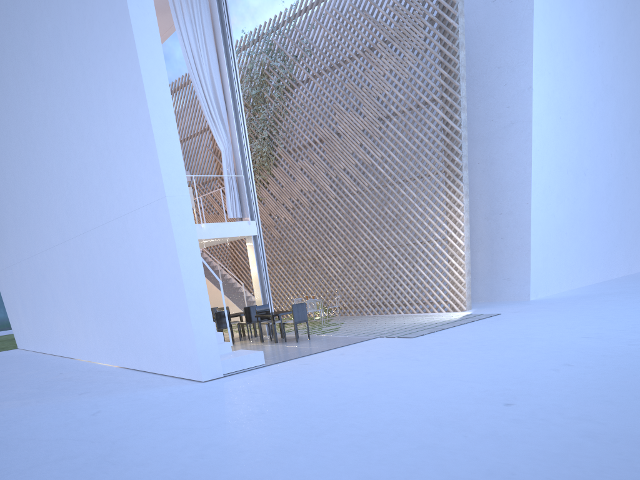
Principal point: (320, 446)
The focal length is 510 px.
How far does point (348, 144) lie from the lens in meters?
7.02

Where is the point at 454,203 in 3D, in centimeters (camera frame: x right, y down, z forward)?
(166, -302, 637)

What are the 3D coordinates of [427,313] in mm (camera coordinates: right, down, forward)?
(1461, -1817, 7009)

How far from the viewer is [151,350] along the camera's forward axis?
15.9 ft

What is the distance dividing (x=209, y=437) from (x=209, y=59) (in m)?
5.26

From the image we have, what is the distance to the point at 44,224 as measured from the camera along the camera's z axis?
6215 millimetres

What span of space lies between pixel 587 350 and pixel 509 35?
5032 millimetres

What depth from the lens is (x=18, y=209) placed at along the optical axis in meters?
6.88

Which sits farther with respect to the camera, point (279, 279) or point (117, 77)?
point (279, 279)

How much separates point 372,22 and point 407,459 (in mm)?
6687

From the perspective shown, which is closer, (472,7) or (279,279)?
(472,7)

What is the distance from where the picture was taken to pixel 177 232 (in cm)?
384

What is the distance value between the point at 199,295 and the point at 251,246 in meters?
2.69

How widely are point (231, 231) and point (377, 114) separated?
8.27ft

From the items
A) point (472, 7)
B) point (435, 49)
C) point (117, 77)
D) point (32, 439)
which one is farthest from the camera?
point (435, 49)

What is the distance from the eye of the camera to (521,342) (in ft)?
13.7

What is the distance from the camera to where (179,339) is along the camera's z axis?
4.29 m

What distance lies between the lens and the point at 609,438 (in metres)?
2.02

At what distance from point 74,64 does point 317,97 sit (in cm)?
395

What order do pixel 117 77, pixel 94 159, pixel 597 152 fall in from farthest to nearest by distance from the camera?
pixel 597 152, pixel 94 159, pixel 117 77

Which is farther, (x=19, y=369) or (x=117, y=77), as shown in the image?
(x=19, y=369)

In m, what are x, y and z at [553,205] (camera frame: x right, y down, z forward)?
(3.14, -3.24, 6.92)

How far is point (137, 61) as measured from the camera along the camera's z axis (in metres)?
3.48
